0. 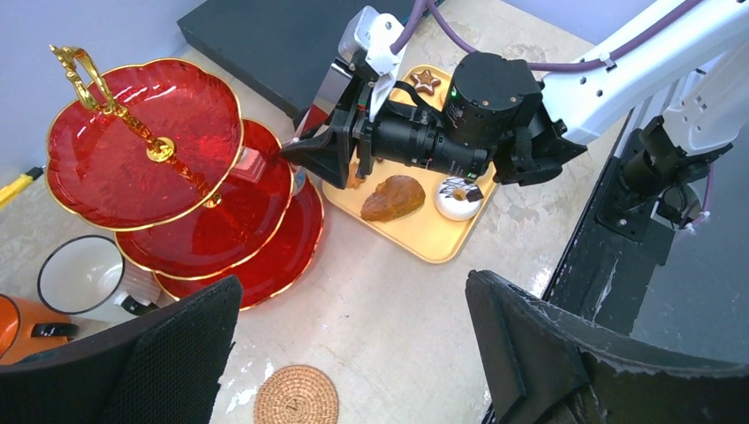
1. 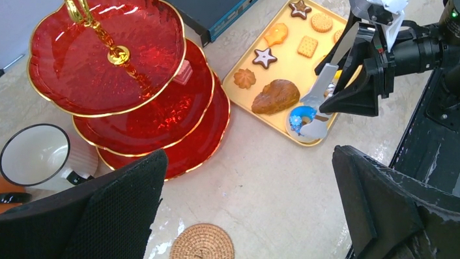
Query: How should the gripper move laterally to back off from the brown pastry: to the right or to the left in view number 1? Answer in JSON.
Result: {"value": "left"}
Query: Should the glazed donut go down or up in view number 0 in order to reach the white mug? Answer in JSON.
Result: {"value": "down"}
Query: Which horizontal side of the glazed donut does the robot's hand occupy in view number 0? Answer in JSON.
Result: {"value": "left"}
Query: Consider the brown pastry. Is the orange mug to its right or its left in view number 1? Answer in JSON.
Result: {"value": "left"}
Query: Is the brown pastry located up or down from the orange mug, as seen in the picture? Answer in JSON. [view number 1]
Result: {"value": "up"}
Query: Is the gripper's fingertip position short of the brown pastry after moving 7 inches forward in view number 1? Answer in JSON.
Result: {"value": true}
